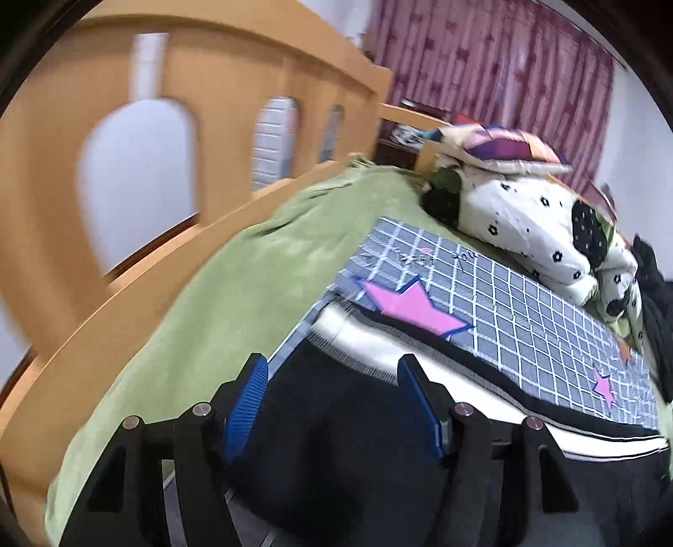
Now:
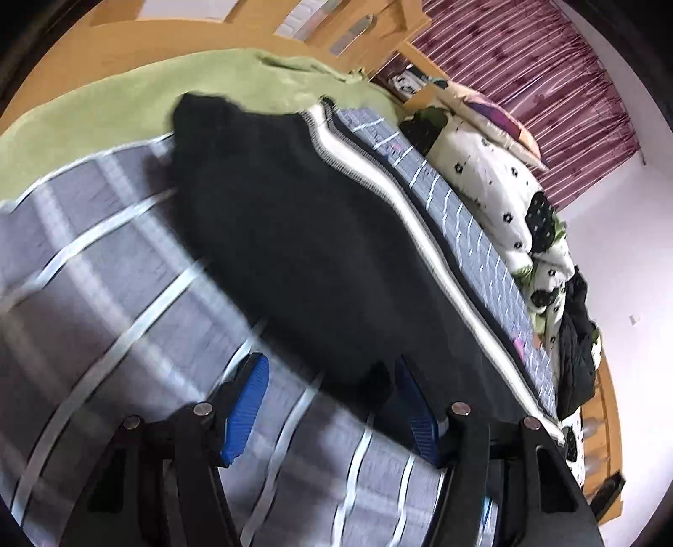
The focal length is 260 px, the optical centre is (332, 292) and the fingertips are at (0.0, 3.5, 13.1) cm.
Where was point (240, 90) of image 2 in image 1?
[249, 310]
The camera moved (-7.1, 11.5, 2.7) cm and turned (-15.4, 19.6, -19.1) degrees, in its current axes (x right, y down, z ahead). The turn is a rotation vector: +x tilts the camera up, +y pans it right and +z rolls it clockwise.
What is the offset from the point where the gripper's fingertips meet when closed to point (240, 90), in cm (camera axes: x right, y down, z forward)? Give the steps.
Match in image 1: (249, 310)
Lens distortion: too large to triangulate
Depth ≈ 19.0 cm
Right of the camera ≈ -9.3 cm
Down from the camera ≈ -20.4 cm
Offset = (right, down, depth) − fingertips = (-9.3, -20.4, 19.0) − (0.0, 3.5, 13.1) = (-9.3, -23.9, 5.9) cm
Between the fingers? no
